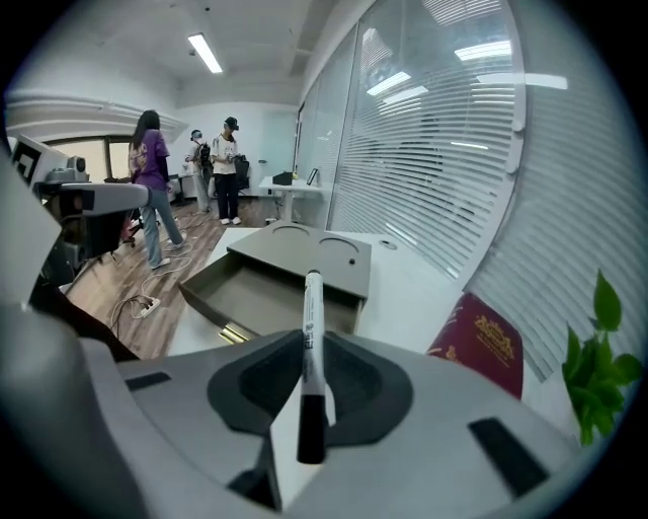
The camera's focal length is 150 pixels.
Compute the depth of the marker located at (x=311, y=335) in camera coordinates. Roughly is fine. Answer in a sentence. I'd estimate 0.11 m.
Compute the depth of the surface at (x=400, y=272) in camera coordinates. Roughly is fine. Answer in a sentence. I'd estimate 0.35 m.
Compute the depth of the surface at (x=250, y=218) in camera coordinates. Roughly is fine. Answer in a sentence. I'd estimate 2.60 m.
Compute the depth of the surface at (x=432, y=182) in camera coordinates. Roughly is fine. Answer in a sentence. I'd estimate 0.40 m.
Compute the depth of the surface at (x=401, y=267) in camera coordinates. Roughly is fine. Answer in a sentence. I'd estimate 0.38 m.
Compute the depth of the surface at (x=398, y=307) in camera coordinates. Roughly is fine. Answer in a sentence. I'd estimate 0.25 m.
